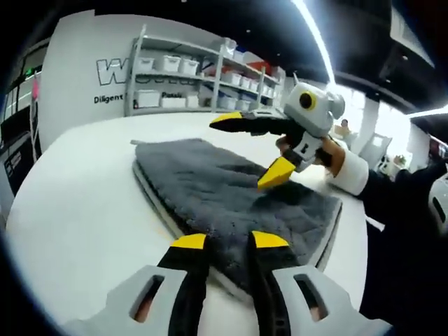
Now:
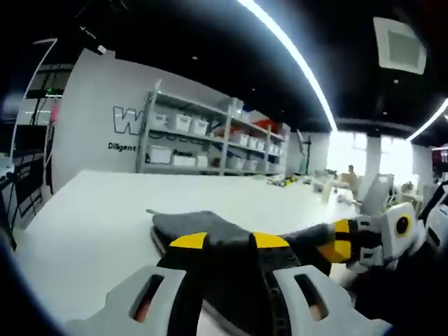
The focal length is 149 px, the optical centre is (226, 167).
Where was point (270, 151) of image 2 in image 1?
[263, 93]
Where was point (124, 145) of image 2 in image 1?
[110, 96]
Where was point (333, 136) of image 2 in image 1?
[330, 88]
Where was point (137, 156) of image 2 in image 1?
[125, 104]
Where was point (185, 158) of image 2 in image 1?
[175, 99]
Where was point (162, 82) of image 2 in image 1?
[148, 27]
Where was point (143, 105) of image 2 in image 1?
[129, 52]
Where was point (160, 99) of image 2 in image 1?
[147, 44]
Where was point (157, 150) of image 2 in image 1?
[145, 95]
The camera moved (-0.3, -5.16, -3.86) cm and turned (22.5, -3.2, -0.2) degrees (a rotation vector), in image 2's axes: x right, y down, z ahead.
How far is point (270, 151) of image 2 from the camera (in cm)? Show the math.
Match in image 1: (263, 93)
Lens distortion: too large to triangulate
Depth ~ 415.7 cm
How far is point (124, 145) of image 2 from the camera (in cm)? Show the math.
Match in image 1: (110, 96)
Lens distortion: too large to triangulate
Depth ~ 212.4 cm
